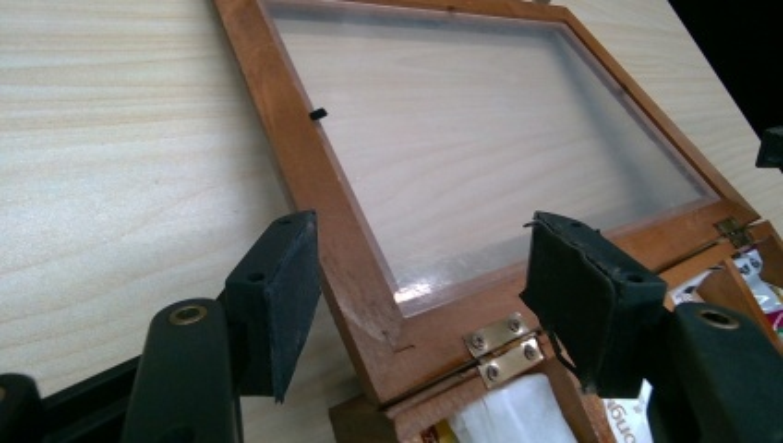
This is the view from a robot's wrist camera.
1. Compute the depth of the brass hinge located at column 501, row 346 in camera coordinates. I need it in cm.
11.8 centimeters.
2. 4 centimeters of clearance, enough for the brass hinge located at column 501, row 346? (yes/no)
Yes.
